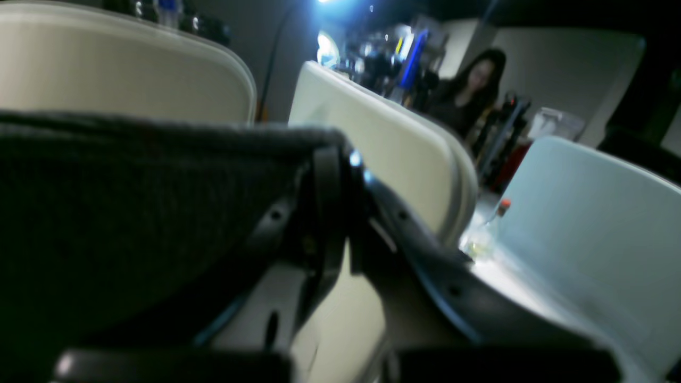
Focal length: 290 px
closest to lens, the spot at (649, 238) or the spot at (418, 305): the spot at (418, 305)
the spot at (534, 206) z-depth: 42.0 inches
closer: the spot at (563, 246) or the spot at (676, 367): the spot at (676, 367)
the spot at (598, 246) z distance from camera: 35.2 inches
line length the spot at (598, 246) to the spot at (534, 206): 8.9 inches
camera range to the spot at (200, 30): 36.8 inches
